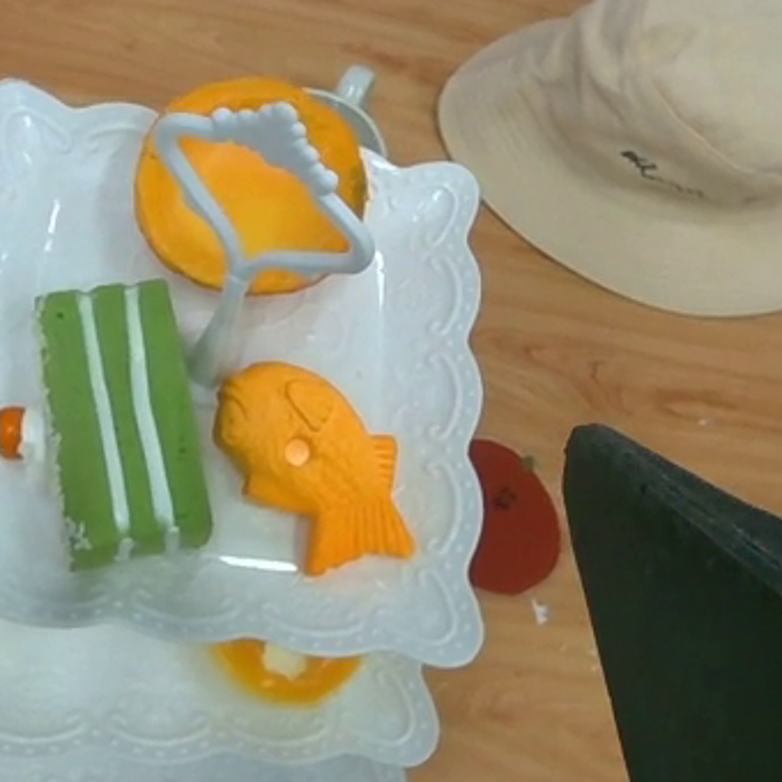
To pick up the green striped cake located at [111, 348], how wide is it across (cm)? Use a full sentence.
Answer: The width across the green striped cake located at [111, 348] works out to 3.3 centimetres.
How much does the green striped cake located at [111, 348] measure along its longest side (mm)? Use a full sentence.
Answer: The span of the green striped cake located at [111, 348] along its longest direction is 65 millimetres.
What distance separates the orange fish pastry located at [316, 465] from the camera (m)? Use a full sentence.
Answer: The orange fish pastry located at [316, 465] has a depth from the camera of 0.249 metres.
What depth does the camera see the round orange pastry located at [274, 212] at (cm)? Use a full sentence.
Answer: The estimated depth of the round orange pastry located at [274, 212] from the camera is 25.7 centimetres.
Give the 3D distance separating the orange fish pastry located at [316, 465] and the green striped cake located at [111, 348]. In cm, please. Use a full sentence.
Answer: As the crow flies, the orange fish pastry located at [316, 465] to the green striped cake located at [111, 348] is 5.9 centimetres.
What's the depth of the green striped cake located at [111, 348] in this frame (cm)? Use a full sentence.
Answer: The green striped cake located at [111, 348] has a depth from the camera of 23.8 centimetres.
